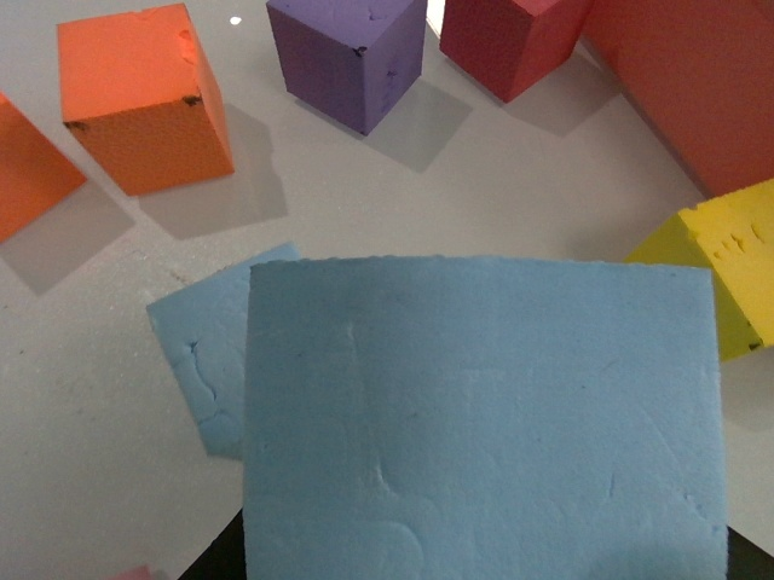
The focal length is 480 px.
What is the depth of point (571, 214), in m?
0.266
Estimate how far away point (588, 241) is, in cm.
26.0
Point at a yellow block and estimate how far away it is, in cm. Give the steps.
Location: (723, 235)
Endpoints: (695, 206), (744, 353)
Size in pixels = √((744 - 695)² + (353 - 206)²) = 155 px
Physical size ≈ 6.0 cm
Distance = focal length · physical size / size in pixels = 480 · 6.0 / 155 = 18.6 cm
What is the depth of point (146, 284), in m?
0.246
